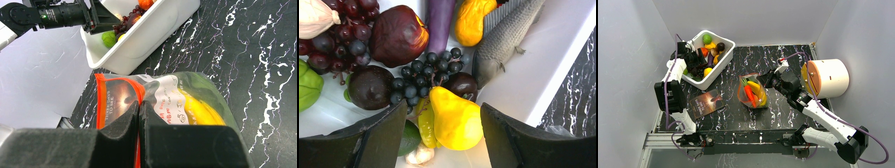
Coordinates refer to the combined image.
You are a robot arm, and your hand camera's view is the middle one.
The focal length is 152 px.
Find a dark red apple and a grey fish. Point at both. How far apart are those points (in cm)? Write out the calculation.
Dark red apple: at (398, 35), depth: about 18.6 cm
Grey fish: at (502, 42), depth: about 23.2 cm
Difference in the image plane: about 14.5 cm
Depth difference = 23.2 - 18.6 = 4.6 cm
Straight-line distance = sqrt(difference in the image plane^2 + depth difference^2) = sqrt(14.5^2 + 4.6^2) = 15.2 cm
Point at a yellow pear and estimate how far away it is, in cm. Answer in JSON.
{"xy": [456, 121], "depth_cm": 18.3}
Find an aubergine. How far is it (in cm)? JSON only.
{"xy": [439, 21], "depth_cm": 23.1}
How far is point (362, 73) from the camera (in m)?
0.191
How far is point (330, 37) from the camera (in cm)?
17.5
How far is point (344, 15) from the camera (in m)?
0.184
